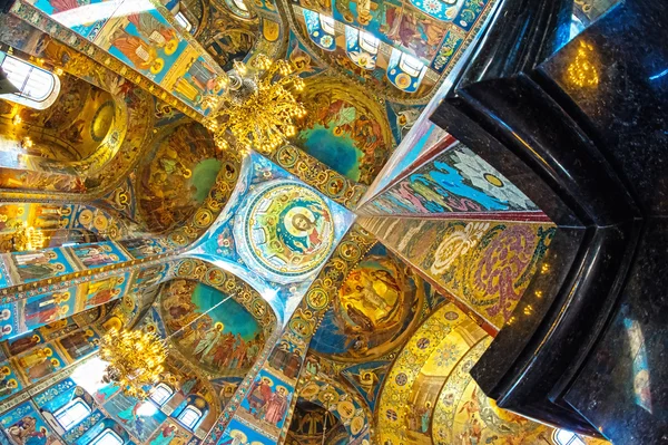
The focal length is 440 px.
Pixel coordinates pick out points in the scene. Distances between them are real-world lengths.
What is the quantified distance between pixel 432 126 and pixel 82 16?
6.14m

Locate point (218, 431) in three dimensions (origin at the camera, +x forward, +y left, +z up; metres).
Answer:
(8.92, 2.33, -4.21)

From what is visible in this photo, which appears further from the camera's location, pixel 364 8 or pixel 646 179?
pixel 364 8

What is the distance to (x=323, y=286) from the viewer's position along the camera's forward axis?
11.1m

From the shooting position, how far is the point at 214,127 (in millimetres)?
8727

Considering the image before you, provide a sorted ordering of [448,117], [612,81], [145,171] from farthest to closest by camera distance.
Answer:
[145,171] > [448,117] > [612,81]

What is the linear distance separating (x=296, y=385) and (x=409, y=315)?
3170mm

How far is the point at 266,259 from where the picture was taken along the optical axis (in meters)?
12.3

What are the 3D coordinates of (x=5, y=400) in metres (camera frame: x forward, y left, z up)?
(8.79, 6.56, -3.55)

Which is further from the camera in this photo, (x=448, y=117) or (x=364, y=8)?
(x=364, y=8)

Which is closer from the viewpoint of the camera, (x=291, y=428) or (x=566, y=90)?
(x=566, y=90)

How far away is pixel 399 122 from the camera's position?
10156 millimetres

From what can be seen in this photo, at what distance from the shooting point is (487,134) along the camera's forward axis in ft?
6.77

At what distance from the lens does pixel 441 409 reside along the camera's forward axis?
945cm

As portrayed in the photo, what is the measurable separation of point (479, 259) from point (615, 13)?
10.2 feet

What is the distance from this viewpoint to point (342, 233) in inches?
461

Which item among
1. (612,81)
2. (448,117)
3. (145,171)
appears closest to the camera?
(612,81)

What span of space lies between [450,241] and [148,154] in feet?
28.3

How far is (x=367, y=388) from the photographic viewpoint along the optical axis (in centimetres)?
1054

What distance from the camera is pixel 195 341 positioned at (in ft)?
39.5

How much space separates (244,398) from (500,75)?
29.9 feet

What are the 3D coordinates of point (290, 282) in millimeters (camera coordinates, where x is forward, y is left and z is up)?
(11922, 1189, -1625)

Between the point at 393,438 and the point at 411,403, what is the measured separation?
0.84m
